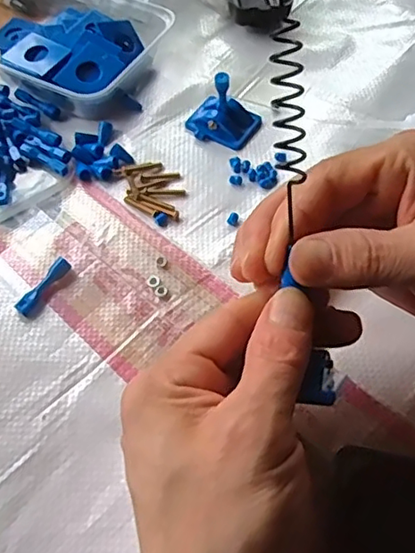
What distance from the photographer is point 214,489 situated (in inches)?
7.33

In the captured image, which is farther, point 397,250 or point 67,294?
point 67,294

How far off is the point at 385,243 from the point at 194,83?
258 millimetres

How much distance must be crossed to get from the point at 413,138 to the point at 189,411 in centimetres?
13.9

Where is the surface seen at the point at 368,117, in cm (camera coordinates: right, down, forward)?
(11.0, -10.9, 38.8)

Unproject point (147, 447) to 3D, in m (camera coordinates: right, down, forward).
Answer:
(-0.020, 0.056, 0.202)

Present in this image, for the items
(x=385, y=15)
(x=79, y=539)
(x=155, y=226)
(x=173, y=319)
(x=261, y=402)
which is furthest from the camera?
(x=385, y=15)

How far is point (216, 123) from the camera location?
1.257 ft

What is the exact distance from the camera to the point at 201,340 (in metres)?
0.226

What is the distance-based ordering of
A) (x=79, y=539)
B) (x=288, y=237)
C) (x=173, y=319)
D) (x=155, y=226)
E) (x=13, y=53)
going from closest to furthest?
1. (x=288, y=237)
2. (x=79, y=539)
3. (x=173, y=319)
4. (x=155, y=226)
5. (x=13, y=53)

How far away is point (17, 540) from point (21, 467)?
0.097ft

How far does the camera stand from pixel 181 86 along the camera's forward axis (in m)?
0.423

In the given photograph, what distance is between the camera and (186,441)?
19.8 cm

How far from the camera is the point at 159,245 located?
342 millimetres

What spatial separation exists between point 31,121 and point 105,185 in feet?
0.265

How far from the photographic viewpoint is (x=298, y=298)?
0.738 ft

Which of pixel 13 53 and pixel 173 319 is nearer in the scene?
pixel 173 319

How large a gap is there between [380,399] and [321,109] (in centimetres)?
21.0

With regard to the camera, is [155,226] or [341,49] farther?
[341,49]

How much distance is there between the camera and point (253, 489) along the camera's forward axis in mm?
184

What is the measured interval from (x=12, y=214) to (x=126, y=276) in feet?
0.306

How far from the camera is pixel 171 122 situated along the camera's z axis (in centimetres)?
40.0

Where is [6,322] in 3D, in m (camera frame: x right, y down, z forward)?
(-0.110, 0.024, 0.324)
